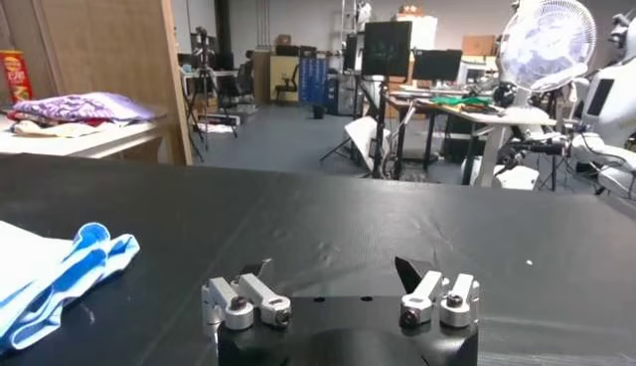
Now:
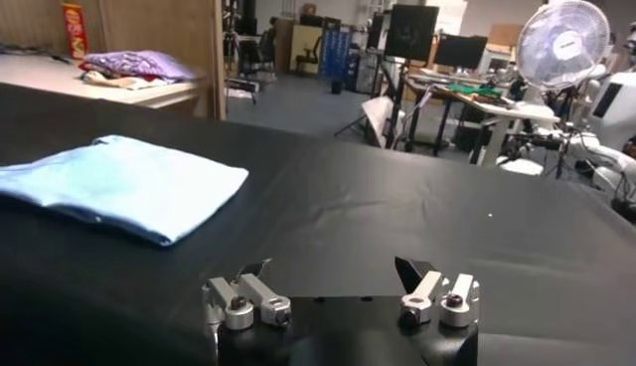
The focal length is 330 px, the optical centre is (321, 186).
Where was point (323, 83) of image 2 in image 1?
[304, 108]
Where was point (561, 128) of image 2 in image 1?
[560, 131]
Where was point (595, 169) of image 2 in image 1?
[600, 170]
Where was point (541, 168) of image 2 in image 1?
[537, 173]
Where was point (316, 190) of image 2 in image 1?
[283, 254]
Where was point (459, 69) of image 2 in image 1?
[438, 82]
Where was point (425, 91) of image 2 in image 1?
[409, 107]
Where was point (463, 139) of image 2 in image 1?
[452, 151]
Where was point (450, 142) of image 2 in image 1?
[439, 156]
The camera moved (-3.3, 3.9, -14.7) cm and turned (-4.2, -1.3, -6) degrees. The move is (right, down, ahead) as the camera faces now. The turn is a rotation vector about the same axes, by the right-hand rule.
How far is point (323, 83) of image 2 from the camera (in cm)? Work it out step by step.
In image 1: (304, 108)
Lens distortion: small
Corrected for the turn = (304, 108) rotated by (4.2, 1.3, 6) degrees = (321, 81)
Shift in x = 321 - 323 = -2 px, too small to triangulate
Depth: about 673.5 cm
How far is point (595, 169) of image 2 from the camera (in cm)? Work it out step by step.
In image 1: (600, 170)
Lens distortion: small
Corrected for the turn = (600, 170) rotated by (4.2, 1.3, 6) degrees = (615, 176)
Shift in x = 615 - 595 = 20 px
Pixels from centre = 615 - 321 = 294 px
Depth = (focal length * move right - pixels from centre * move ahead) / shift = (330 * (-3.3) - 294 * (-14.7)) / 20 = (-1089 - (-4321.8)) / 20 = 3232.8 / 20 = 161.6 cm
